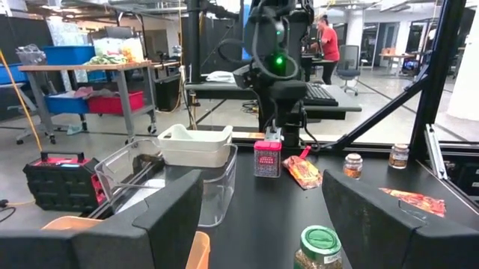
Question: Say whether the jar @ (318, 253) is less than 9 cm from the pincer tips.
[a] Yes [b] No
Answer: b

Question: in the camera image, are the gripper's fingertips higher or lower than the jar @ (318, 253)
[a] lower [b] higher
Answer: b

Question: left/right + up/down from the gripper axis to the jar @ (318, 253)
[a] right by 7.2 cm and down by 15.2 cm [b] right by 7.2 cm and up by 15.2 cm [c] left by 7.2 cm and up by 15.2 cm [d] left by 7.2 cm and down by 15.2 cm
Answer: a

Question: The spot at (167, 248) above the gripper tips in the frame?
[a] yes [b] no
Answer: b

